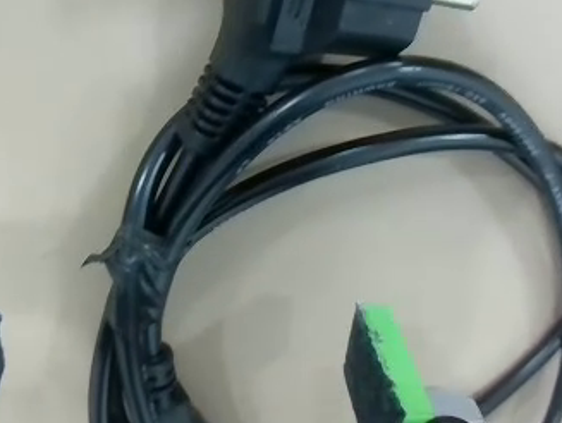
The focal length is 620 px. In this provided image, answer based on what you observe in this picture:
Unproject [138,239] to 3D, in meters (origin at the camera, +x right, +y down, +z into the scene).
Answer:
(-0.032, 0.007, 0.140)

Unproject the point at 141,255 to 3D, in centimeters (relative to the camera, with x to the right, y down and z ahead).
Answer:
(-3.2, 1.0, 14.0)

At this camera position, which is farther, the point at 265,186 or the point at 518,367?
the point at 518,367

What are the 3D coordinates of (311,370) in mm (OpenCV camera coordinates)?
(10, 49, 187)

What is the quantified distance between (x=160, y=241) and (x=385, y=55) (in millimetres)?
65

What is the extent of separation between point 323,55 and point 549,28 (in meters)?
0.072

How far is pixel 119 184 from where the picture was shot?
0.160m

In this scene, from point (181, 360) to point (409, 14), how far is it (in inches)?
4.62

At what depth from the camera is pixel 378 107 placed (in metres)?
0.158

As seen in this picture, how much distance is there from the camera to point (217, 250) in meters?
0.169

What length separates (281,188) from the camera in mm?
150

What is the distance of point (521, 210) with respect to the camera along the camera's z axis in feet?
0.573

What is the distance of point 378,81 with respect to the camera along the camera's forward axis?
131mm

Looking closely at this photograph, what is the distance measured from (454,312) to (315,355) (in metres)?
0.044

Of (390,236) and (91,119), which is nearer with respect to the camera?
(91,119)

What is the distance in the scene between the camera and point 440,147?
15.3cm

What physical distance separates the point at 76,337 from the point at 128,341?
0.036 meters

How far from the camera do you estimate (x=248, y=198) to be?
15.0 cm

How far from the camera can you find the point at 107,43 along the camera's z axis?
14.6 cm

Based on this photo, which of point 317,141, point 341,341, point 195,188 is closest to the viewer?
point 195,188

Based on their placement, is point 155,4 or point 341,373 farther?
point 341,373

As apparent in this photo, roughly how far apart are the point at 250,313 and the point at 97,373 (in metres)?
0.047

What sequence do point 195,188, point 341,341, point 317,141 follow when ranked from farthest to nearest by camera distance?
1. point 341,341
2. point 317,141
3. point 195,188
